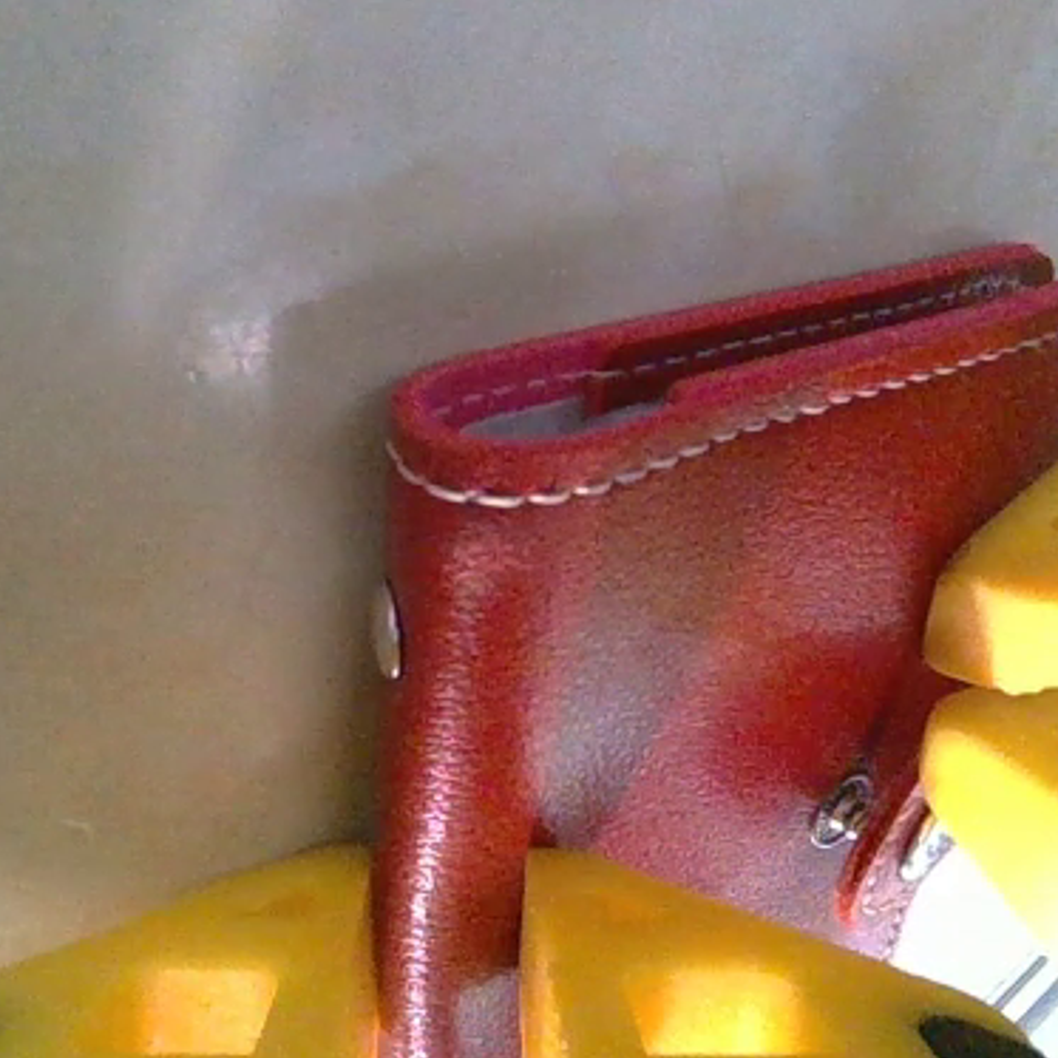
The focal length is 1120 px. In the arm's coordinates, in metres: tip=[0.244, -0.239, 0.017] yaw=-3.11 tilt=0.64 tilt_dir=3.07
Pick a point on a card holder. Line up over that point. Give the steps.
Card holder: pixel (687, 571)
Spot straight below the gripper: (450, 901)
Offset right in the picture ≈ 0.013 m
Offset up in the picture ≈ 0.034 m
Picture right, in the arm's axes = (cos(yaw), sin(yaw)) = (cos(-3.11), sin(-3.11)) = (-1.000, -0.032)
Picture up, in the arm's axes = (-sin(yaw), cos(yaw)) = (0.032, -1.000)
Move = offset right × picture right + offset up × picture up = 0.013 × (-1.000, -0.032) + 0.034 × (0.032, -1.000) = (-0.012, -0.034) m
New position = tip + move = (0.244, -0.239) + (-0.012, -0.034) = (0.232, -0.273) m
Length of the move = √((-0.012)² + (-0.034)²) = 0.036 m
Lined up to begin with (within 0.02 m)? 0.036 ≥ 0.02, so no
